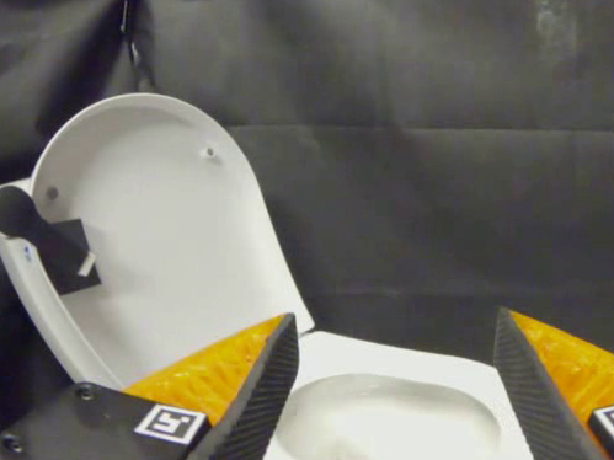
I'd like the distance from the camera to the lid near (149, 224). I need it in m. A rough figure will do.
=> 0.45 metres
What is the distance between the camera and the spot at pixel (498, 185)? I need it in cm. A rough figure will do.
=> 62 centimetres
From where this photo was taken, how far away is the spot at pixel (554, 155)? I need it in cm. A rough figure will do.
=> 57 centimetres
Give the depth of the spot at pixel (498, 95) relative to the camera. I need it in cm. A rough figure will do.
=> 56 centimetres
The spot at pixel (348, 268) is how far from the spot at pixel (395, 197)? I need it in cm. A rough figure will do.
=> 19 centimetres
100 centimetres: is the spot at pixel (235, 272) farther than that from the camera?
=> No
